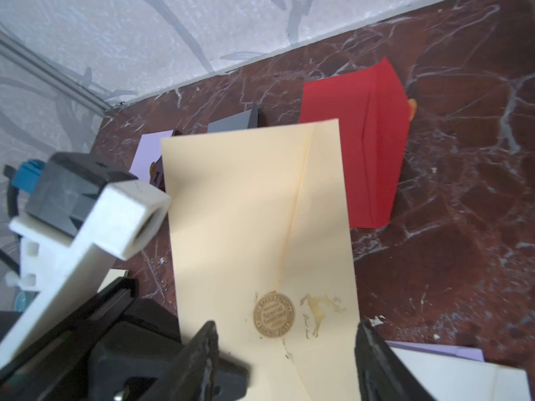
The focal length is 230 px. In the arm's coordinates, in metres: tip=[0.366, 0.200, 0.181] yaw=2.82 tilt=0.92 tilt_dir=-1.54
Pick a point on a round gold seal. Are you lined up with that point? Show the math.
Round gold seal: at (273, 315)
Spot straight below the gripper: (321, 320)
Offset right in the image ~ -0.026 m
Offset up in the image ~ 0.003 m
Image right, in the arm's axes = (cos(yaw), sin(yaw)) = (cos(2.82), sin(2.82)) = (-0.949, 0.316)
Image up, in the arm's axes = (-sin(yaw), cos(yaw)) = (-0.316, -0.949)
Move = offset right * image right + offset up * image up = -0.026 * (-0.949, 0.316) + 0.003 * (-0.316, -0.949) = (0.024, -0.011) m
Goal = tip + move = (0.366, 0.200) + (0.024, -0.011) = (0.390, 0.189) m
Length of the move = sqrt(0.024**2 + (-0.011)**2) = 0.026 m
Lined up (within 0.02 m)? 0.026 >= 0.02, so no
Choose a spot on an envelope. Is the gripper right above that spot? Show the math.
Envelope: at (259, 231)
Spot straight below the gripper: (321, 320)
Offset right in the image ~ -0.027 m
Offset up in the image ~ 0.047 m
Image right, in the arm's axes = (cos(yaw), sin(yaw)) = (cos(2.82), sin(2.82)) = (-0.949, 0.316)
Image up, in the arm's axes = (-sin(yaw), cos(yaw)) = (-0.316, -0.949)
Move = offset right * image right + offset up * image up = -0.027 * (-0.949, 0.316) + 0.047 * (-0.316, -0.949) = (0.011, -0.053) m
Goal = tip + move = (0.366, 0.200) + (0.011, -0.053) = (0.377, 0.147) m
Length of the move = sqrt(0.011**2 + (-0.053)**2) = 0.054 m
Lined up (within 0.02 m)? 0.054 >= 0.02, so no
